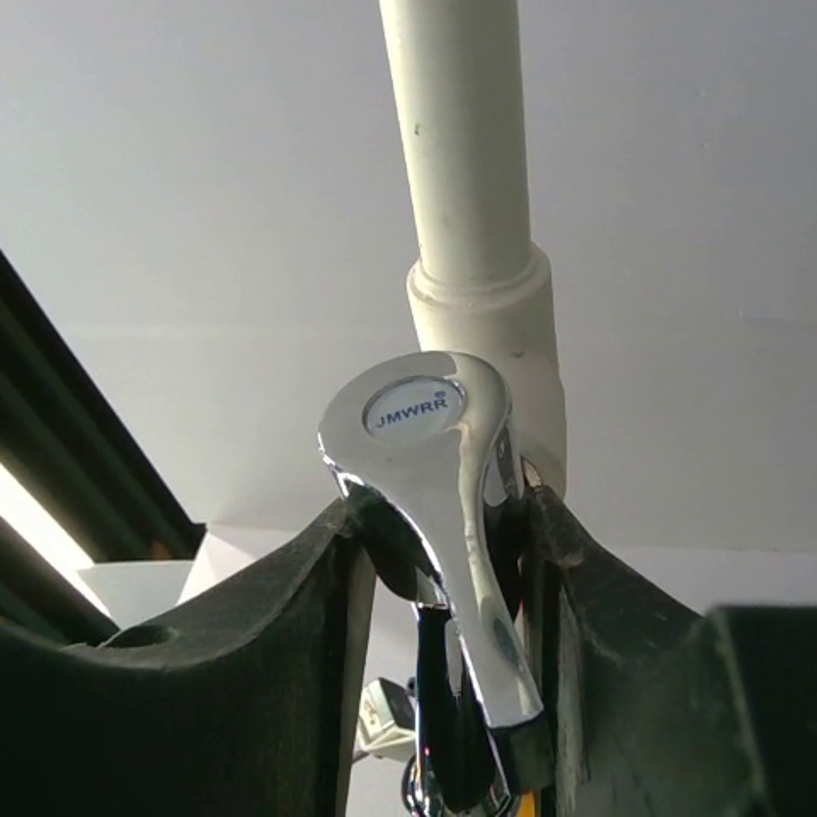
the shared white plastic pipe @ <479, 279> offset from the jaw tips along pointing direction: 4.3 centimeters
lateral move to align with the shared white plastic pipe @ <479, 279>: 0.6 centimeters right
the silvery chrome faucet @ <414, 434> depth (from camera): 11.3 centimeters
